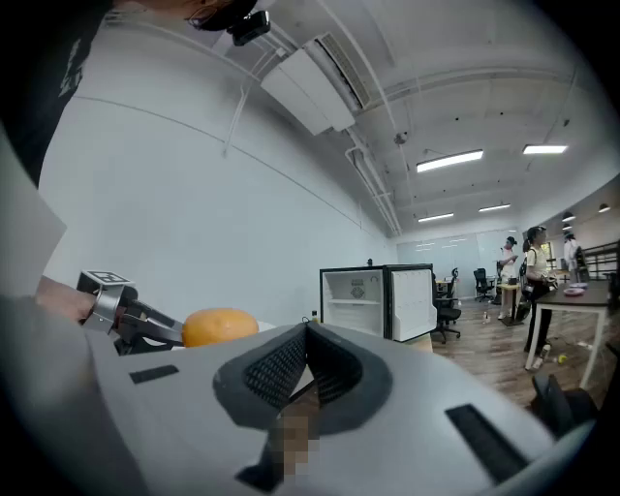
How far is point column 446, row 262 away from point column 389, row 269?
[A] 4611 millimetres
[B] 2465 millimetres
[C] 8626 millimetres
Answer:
[A]
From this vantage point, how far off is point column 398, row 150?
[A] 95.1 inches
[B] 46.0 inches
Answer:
[A]
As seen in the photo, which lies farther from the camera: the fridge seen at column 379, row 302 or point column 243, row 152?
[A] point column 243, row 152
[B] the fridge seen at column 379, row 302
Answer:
[A]
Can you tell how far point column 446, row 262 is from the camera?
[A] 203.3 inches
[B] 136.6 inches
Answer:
[B]
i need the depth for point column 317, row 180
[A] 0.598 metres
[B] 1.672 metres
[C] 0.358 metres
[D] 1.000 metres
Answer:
[B]
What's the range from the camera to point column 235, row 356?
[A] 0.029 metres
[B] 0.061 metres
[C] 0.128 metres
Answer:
[B]
